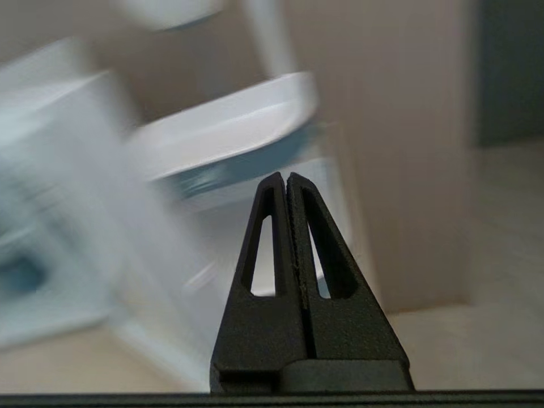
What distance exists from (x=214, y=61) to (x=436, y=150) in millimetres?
660

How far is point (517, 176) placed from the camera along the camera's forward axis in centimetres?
179.4

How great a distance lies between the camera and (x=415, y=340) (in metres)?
1.40

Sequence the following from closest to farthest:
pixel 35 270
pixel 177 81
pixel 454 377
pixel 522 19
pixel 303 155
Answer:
pixel 303 155, pixel 35 270, pixel 177 81, pixel 454 377, pixel 522 19

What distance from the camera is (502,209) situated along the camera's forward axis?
1685mm

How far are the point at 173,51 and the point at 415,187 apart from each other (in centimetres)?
79.1

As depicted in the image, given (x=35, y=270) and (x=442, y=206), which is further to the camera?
(x=442, y=206)

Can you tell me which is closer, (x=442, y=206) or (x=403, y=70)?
(x=403, y=70)

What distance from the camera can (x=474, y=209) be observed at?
5.650 feet

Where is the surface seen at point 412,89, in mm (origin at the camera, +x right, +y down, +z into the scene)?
(360, -292, 968)

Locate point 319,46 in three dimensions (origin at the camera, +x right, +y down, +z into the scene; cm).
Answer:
(11.4, -38.1, 90.7)

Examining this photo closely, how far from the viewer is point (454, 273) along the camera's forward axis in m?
1.38

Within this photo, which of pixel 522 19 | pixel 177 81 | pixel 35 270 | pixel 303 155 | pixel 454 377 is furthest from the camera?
pixel 522 19

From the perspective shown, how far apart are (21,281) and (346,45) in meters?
0.91

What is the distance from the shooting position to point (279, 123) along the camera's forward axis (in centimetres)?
56.3

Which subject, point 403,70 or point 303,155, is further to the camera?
point 403,70

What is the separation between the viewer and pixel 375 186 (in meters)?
1.15

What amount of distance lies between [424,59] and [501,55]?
112.7cm

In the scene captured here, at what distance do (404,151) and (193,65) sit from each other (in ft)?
2.05

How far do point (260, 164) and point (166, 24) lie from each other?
1.025ft

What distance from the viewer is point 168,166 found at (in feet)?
1.85

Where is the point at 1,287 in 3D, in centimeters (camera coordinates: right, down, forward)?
(-59.2, 18.3, 78.8)

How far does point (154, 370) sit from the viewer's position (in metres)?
0.60
